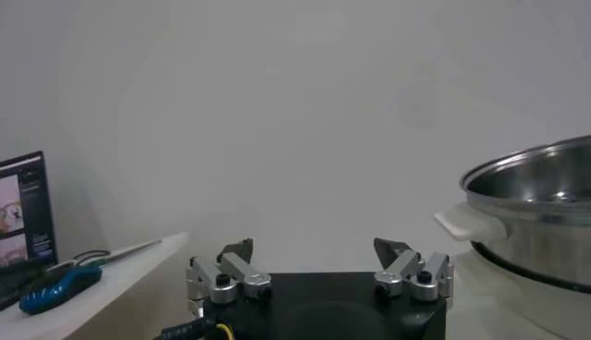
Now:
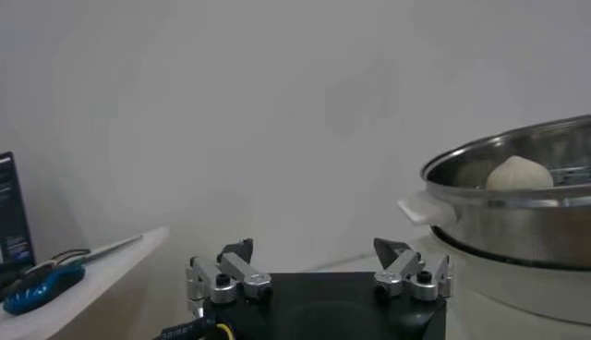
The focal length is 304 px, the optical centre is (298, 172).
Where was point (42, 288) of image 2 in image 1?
[58, 288]
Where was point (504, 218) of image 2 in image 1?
[565, 236]
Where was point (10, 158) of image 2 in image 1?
[40, 157]
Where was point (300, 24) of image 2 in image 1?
[329, 28]
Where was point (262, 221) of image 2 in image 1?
[283, 230]
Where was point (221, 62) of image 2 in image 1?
[247, 66]
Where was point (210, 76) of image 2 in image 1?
[235, 80]
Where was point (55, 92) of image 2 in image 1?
[86, 94]
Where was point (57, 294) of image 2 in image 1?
[73, 294]
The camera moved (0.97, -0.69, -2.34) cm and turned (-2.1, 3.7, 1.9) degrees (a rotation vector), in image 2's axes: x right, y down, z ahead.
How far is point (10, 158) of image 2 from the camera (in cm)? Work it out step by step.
Match in image 1: (40, 157)
Lens distortion: small
Without the rotation = (40, 157) rotated by (2.1, -3.7, -1.9) degrees = (3, 154)
Parallax in x = 3 − 10 = -7 px, too small to triangulate
Depth by eye ≈ 61.4 cm
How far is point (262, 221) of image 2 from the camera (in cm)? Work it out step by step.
Match in image 1: (283, 230)
Lens distortion: small
Without the rotation = (283, 230) rotated by (2.1, -3.7, -1.9) degrees = (265, 220)
Parallax in x = 265 − 262 = 3 px, too small to triangulate
Depth by eye ≈ 68.6 cm
